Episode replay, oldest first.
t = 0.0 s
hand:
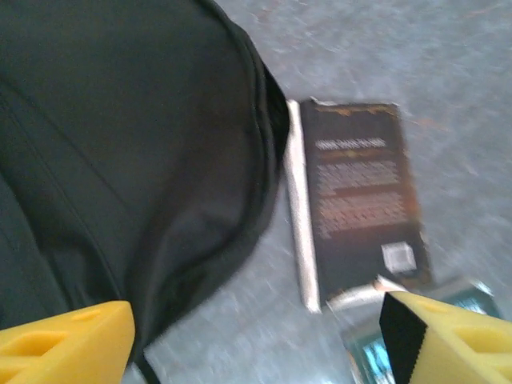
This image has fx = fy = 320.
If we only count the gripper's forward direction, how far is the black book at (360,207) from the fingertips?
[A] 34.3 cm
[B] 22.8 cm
[B]

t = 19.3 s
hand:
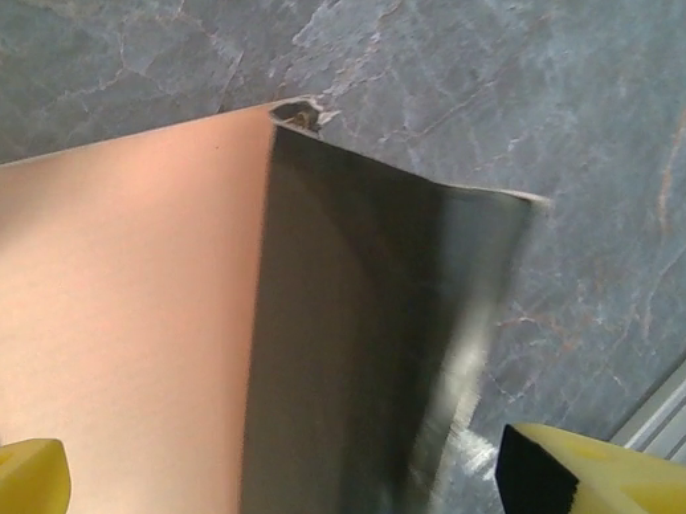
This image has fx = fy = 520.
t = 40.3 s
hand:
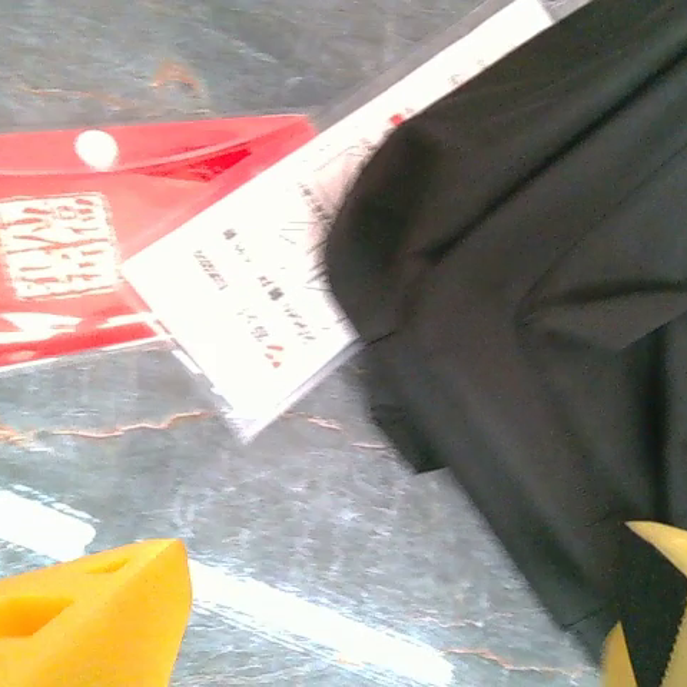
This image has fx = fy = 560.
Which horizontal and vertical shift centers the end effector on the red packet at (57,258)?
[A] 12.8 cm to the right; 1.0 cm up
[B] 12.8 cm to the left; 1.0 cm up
[B]

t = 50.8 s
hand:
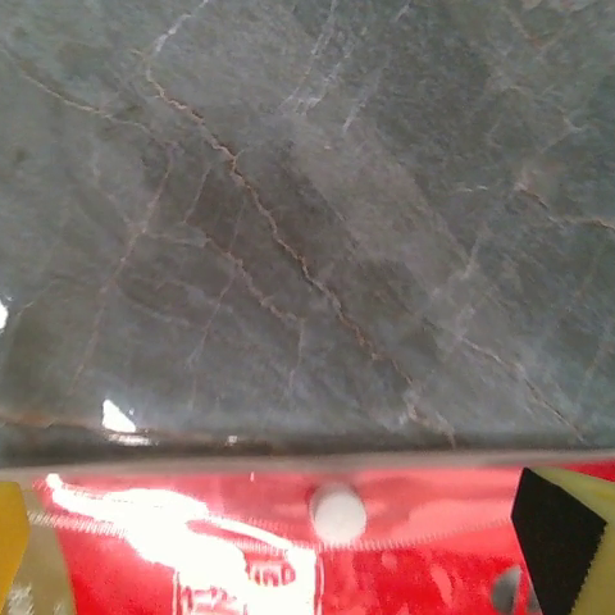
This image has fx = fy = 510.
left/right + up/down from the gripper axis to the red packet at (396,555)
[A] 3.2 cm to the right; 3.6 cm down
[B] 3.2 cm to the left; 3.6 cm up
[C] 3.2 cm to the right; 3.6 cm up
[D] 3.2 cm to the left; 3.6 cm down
[A]

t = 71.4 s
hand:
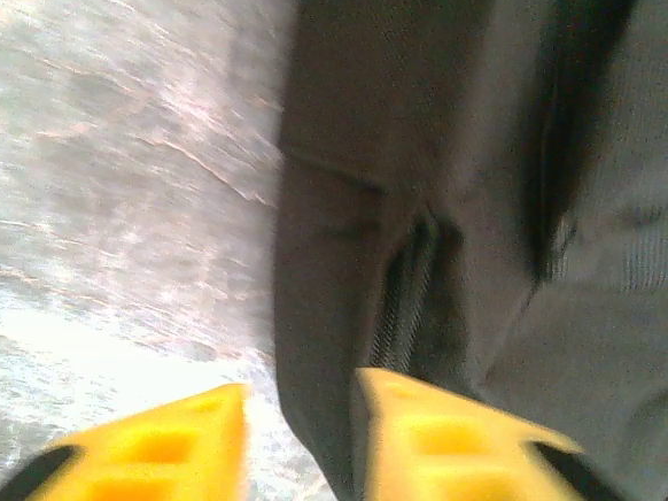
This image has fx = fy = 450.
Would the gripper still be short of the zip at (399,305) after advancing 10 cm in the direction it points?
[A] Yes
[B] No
[B]

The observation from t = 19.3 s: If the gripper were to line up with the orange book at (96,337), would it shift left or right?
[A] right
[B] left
[B]

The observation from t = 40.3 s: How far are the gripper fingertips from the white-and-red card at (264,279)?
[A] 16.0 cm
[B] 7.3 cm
[A]

